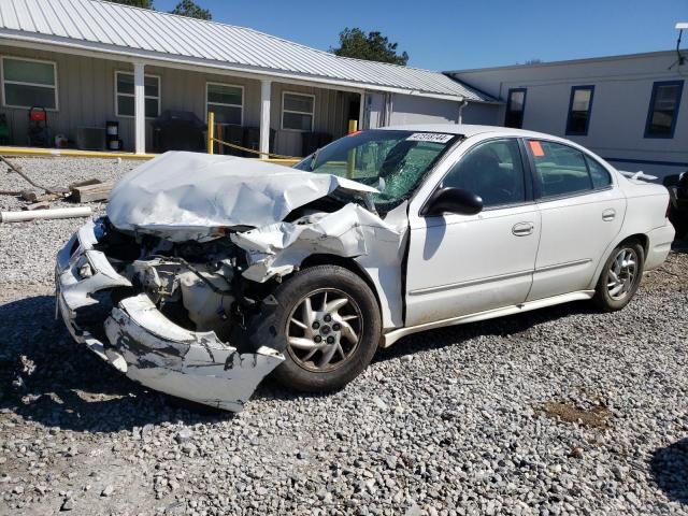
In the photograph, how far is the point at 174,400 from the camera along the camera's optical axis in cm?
328

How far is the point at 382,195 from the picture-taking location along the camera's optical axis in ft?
13.1

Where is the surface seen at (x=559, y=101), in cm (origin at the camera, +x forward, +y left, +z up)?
(2000, -737, 535)

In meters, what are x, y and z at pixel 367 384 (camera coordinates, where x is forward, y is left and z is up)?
(3.76, -0.15, -0.81)

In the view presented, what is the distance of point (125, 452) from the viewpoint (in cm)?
287

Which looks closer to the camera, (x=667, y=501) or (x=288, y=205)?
(x=667, y=501)

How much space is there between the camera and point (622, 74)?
1811 cm

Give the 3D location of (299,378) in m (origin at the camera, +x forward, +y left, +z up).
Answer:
(3.41, 0.26, -0.70)

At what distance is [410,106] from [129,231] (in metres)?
18.7

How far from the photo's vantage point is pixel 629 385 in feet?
13.1

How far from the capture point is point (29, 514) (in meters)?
2.40

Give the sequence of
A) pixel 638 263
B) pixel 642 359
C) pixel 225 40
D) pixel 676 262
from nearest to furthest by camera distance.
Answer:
pixel 642 359 → pixel 638 263 → pixel 676 262 → pixel 225 40

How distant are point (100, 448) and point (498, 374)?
2535 mm

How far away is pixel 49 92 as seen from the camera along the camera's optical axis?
16.1 m

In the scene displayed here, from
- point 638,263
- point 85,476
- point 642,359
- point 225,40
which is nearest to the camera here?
point 85,476

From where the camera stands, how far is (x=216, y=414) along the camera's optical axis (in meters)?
3.25

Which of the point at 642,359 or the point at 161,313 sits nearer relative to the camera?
the point at 161,313

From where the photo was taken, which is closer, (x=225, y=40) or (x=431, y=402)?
(x=431, y=402)

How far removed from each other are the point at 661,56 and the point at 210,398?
18.3 m

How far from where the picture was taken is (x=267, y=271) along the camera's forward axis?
3.18m

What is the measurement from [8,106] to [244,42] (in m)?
7.42

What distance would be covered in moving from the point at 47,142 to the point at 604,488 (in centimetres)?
1672

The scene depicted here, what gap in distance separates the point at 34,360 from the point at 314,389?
68.8 inches
